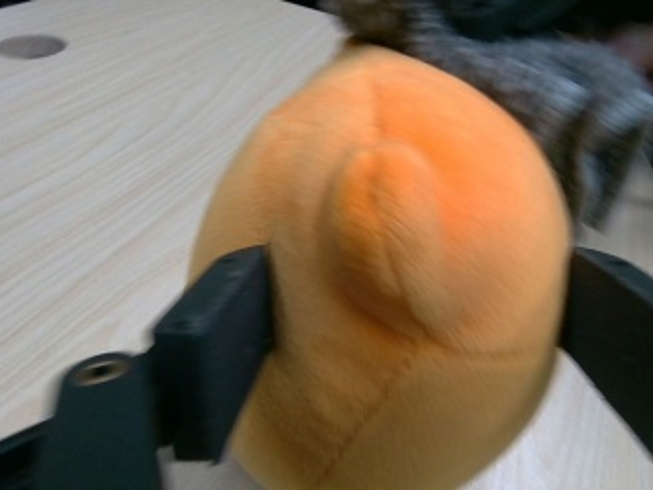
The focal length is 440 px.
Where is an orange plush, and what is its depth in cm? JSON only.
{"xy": [394, 266], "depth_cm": 7.5}
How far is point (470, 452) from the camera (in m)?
0.085
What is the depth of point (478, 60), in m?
0.121
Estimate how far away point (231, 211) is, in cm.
9.7
